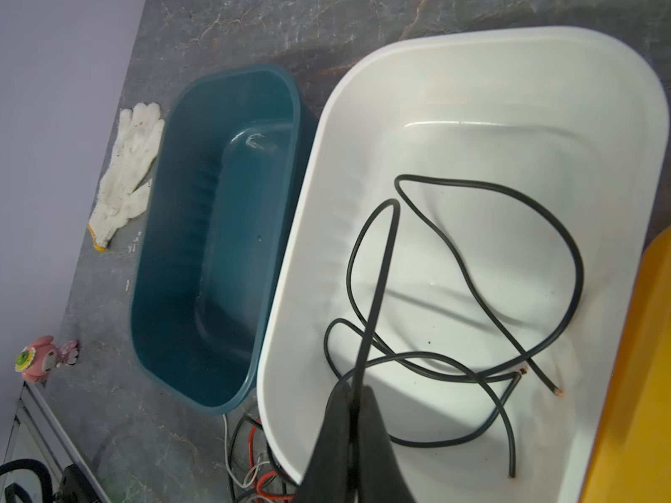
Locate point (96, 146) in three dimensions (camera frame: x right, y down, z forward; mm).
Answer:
(-427, -177, 524)

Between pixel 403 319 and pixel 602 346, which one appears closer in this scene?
pixel 602 346

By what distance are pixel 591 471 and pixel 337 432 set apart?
0.107m

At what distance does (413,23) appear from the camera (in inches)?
8.78

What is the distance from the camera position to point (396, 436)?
0.198m

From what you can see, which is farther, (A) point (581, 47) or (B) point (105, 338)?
(B) point (105, 338)

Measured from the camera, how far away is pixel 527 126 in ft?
0.541

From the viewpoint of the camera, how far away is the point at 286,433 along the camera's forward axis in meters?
0.181

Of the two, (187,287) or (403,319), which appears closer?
(403,319)

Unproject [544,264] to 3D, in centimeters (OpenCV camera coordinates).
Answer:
(12.6, 0.7, 16.3)

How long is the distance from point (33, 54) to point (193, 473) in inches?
23.27

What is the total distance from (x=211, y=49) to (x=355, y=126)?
290mm

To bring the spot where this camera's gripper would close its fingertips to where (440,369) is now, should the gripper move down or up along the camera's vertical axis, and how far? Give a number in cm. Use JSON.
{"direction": "down", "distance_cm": 2.7}

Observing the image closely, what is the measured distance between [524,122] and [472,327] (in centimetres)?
12.5

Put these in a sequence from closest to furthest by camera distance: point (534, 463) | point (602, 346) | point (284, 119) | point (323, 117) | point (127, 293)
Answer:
point (602, 346)
point (534, 463)
point (323, 117)
point (284, 119)
point (127, 293)

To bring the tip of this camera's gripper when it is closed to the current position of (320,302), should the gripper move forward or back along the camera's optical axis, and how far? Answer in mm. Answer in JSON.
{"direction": "forward", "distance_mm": 119}

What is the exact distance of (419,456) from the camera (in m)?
0.185

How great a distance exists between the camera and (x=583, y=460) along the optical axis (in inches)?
4.07

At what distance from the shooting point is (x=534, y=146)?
16.7 cm

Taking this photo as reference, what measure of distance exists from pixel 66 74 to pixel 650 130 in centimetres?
70.3

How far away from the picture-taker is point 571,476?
0.105 meters

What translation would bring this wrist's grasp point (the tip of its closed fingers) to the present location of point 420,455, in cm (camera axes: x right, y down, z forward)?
(5.1, 7.7, 8.9)

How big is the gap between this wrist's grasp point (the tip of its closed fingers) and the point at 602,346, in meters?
0.099

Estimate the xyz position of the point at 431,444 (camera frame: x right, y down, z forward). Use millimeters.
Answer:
(63, 118, 184)

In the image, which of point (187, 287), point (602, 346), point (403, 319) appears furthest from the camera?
point (187, 287)

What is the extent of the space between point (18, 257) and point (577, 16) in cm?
74.8

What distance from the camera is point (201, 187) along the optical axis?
30.3 cm
